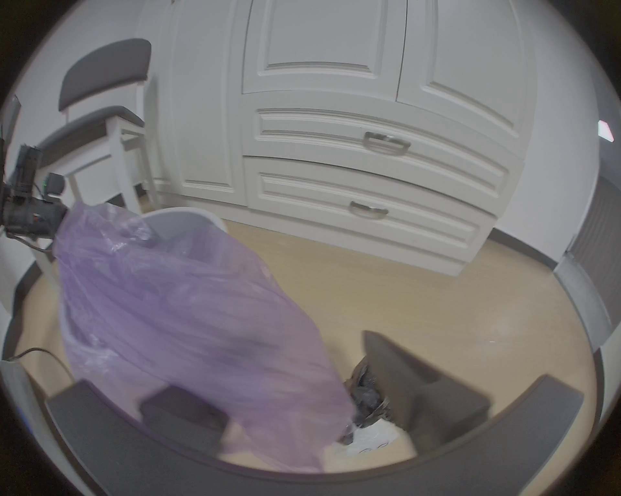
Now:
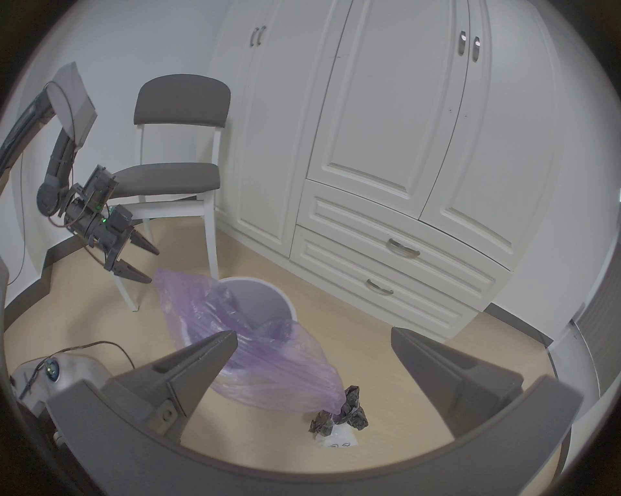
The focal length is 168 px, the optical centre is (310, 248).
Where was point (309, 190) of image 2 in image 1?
[249, 106]
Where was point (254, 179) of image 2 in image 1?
[187, 125]
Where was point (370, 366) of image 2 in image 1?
[383, 315]
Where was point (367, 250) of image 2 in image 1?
[340, 158]
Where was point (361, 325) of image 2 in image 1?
[356, 267]
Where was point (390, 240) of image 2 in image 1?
[367, 134]
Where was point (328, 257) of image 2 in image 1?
[292, 187]
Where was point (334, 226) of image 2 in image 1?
[290, 139]
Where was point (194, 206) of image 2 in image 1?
[102, 144]
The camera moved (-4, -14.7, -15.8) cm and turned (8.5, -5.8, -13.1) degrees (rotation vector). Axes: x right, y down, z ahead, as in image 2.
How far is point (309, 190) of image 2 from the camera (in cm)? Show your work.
In image 1: (249, 106)
Lens distortion: too large to triangulate
Estimated depth ≈ 58.4 cm
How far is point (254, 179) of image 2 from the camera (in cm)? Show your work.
In image 1: (187, 125)
Lens distortion: too large to triangulate
Estimated depth ≈ 68.7 cm
